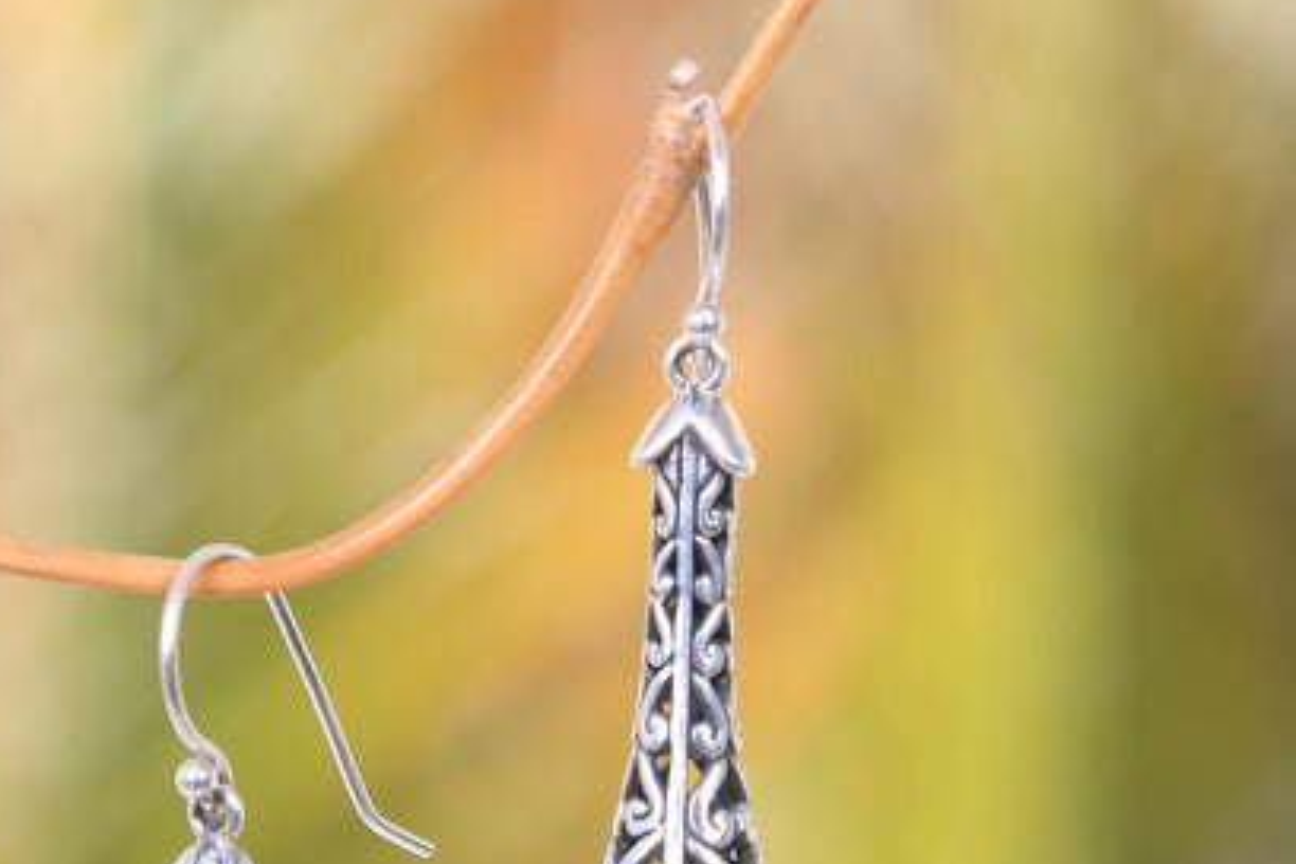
In camera coordinates, the earring hook at column 309, row 684 has a depth of 17 cm.
The camera is separated from the point at column 703, row 452 by 17 cm.
The distance from the camera to the point at column 675, row 614 is 17 cm.
Seen from the camera, the point at column 713, row 643 lies at a depth of 17 cm.
